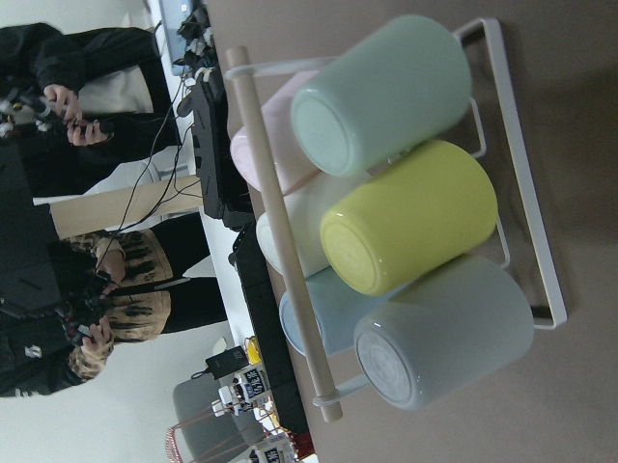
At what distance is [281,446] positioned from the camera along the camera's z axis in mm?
887

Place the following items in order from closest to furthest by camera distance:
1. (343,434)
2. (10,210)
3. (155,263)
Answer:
(343,434), (10,210), (155,263)

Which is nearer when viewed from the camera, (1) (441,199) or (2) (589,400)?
(1) (441,199)

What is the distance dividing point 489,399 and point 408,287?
0.230 meters

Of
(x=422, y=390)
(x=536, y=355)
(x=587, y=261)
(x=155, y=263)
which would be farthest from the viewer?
(x=155, y=263)

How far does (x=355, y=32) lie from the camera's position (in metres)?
0.409

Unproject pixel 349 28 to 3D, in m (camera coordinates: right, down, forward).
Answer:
(0.037, -0.190, 0.415)

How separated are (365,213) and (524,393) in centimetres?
25.3

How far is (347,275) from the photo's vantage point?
0.838 feet

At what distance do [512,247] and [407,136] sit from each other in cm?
15.2

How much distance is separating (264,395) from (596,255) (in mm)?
674

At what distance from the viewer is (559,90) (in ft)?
0.906

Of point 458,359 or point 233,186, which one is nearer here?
point 458,359

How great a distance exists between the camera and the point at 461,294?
0.794ft

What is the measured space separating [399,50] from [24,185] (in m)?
1.161

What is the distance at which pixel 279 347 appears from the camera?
0.788m

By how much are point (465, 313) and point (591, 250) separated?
0.115m

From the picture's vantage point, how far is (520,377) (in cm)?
37.1

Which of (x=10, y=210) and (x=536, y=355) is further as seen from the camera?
(x=10, y=210)

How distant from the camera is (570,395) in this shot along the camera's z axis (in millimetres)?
337

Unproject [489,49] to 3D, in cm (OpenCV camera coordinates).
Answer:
(11.9, -12.3, 29.8)

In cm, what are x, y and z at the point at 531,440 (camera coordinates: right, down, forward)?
(19.0, 17.7, 38.3)

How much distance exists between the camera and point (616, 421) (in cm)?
31.1
